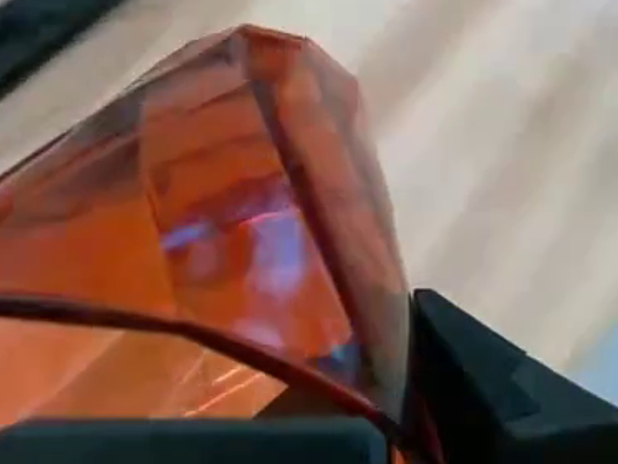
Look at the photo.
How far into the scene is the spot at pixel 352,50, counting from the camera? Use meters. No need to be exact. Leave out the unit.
0.28
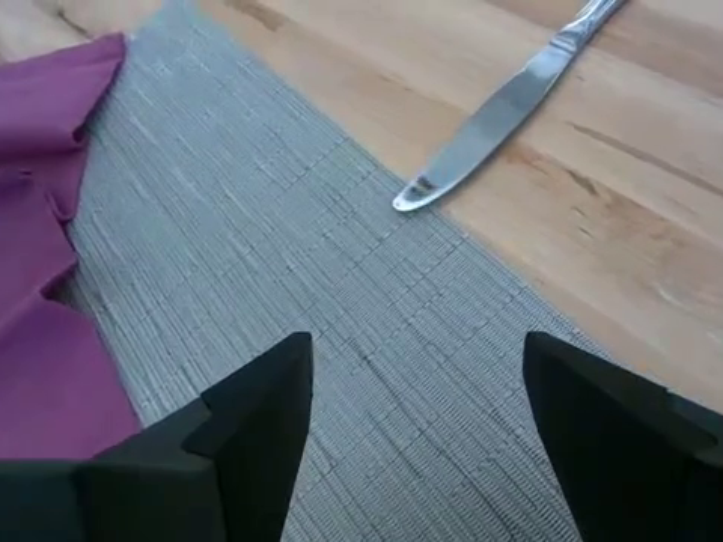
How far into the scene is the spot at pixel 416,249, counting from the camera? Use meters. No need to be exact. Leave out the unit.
0.20
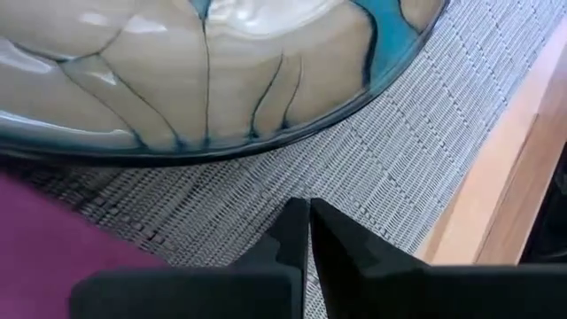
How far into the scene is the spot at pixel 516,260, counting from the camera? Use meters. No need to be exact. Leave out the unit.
0.20
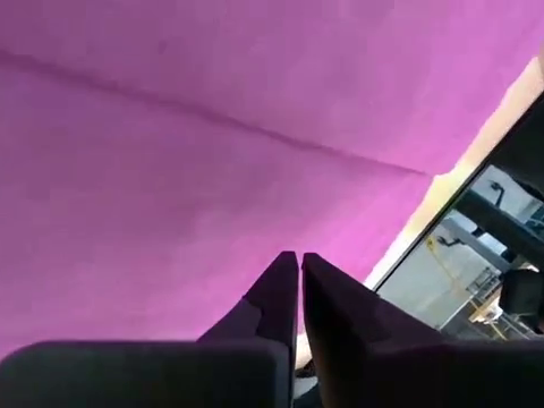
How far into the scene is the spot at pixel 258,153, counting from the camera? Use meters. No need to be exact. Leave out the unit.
0.11
